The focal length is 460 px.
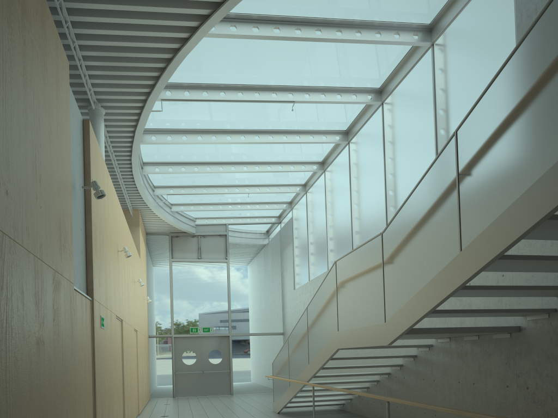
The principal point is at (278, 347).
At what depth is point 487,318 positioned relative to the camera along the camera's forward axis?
18.9 ft

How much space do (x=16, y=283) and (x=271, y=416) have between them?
7.88 m

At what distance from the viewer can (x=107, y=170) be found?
6649mm

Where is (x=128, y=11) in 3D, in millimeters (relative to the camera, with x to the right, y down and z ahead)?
(-1723, -3865, 5314)

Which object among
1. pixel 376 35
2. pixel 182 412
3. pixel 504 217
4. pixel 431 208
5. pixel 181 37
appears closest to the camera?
pixel 504 217

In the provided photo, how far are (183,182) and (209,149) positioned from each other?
2221 mm

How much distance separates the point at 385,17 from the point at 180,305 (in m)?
11.2

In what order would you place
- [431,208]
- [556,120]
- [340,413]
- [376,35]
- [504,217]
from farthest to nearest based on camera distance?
[340,413], [376,35], [431,208], [504,217], [556,120]

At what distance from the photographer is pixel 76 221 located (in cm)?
478

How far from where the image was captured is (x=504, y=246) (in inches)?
126

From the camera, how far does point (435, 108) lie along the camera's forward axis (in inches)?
269

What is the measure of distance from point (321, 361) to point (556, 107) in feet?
16.3

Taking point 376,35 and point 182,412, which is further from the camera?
point 182,412

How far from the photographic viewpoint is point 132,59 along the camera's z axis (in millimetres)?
6158

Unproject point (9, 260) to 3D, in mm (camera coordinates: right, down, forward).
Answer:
(-1517, -487, 2607)

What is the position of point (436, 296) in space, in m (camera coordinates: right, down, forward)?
(1.38, -0.44, 4.04)

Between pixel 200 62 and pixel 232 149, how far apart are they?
343 cm

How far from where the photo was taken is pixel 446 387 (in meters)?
6.70

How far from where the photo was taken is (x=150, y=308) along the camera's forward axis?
51.8 ft

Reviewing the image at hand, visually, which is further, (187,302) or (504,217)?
(187,302)

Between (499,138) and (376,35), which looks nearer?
(499,138)

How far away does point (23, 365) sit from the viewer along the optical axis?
9.19 ft

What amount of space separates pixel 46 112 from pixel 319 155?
29.1ft
